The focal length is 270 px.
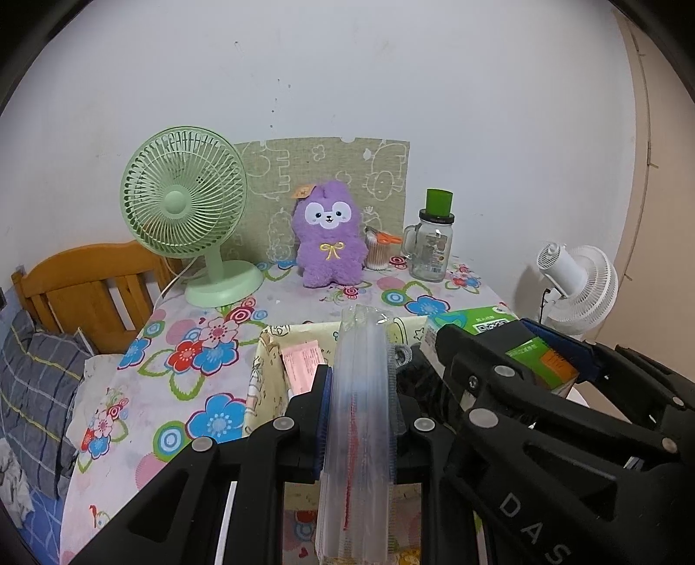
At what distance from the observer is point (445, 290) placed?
1.706 ft

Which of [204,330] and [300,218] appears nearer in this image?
[204,330]

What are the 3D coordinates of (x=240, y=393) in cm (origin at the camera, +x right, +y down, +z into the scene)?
(-13.7, 11.2, 30.0)

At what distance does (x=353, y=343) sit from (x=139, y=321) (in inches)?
32.00

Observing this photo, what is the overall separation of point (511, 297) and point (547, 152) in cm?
50.6

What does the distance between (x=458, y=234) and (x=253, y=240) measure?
52.0 centimetres

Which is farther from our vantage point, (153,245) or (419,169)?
(419,169)

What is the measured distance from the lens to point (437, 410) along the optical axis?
205mm

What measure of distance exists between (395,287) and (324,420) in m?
0.46

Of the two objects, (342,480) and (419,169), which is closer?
(342,480)

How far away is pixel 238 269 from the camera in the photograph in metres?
0.54

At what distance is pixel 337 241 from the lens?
49.4 cm

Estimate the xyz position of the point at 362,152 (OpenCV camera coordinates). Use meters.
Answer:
(0.028, -0.331, 0.520)

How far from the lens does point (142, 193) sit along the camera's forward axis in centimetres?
28.6

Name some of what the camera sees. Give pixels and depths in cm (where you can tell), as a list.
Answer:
- fabric bin [256, 387]: 19.5 cm
- clear plastic packet [359, 413]

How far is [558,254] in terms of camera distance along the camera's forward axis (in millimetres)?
546

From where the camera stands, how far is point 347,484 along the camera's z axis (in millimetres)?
63

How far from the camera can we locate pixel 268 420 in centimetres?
19.7
